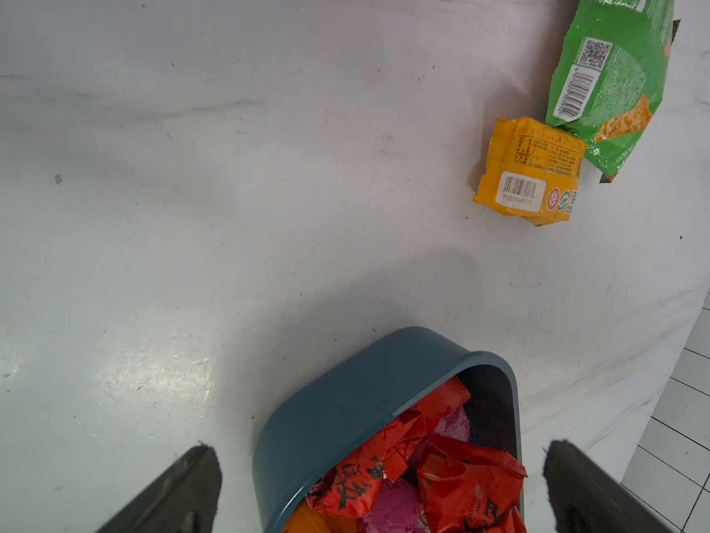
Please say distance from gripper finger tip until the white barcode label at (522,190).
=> That's about 18.4 cm.
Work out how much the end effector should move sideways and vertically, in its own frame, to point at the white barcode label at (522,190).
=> Move 10.1 cm right and 2.4 cm up.
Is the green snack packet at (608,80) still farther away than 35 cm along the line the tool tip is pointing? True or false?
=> False
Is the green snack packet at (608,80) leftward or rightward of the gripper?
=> Going by the photo, right.
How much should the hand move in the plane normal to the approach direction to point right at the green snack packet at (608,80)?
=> Move the gripper 15.7 cm right and 8.2 cm up.
